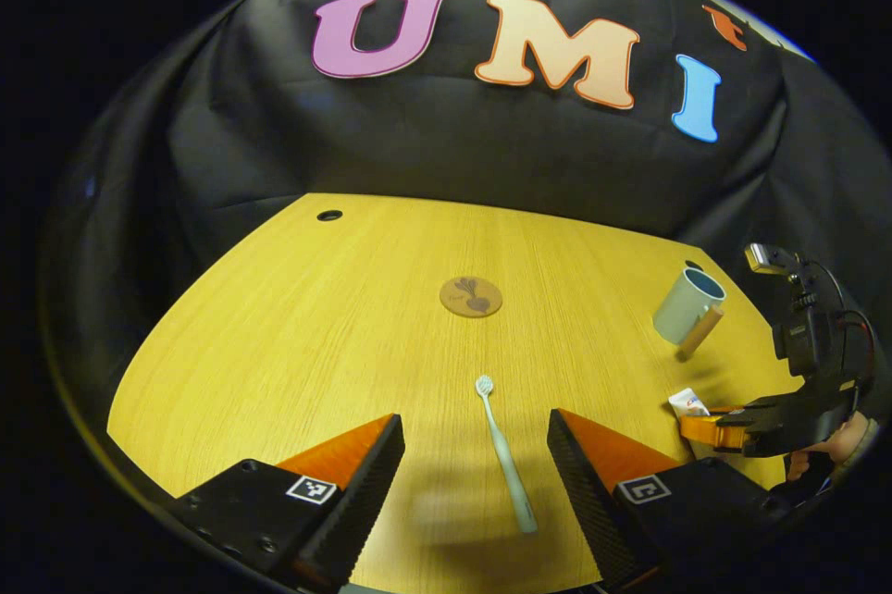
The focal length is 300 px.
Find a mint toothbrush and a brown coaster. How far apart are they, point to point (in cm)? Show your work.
Mint toothbrush: pixel (502, 450), depth ~ 22.4 cm
Brown coaster: pixel (471, 295), depth ~ 39.8 cm
Difference in the image plane ~ 15.5 cm
Depth difference = 39.8 - 22.4 = 17.4 cm
Distance = sqrt(difference in the image plane**2 + depth difference**2) = sqrt(15.5**2 + 17.4**2) = 23.3 cm
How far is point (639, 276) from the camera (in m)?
0.513
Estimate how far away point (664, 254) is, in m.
0.624
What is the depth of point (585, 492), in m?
0.081
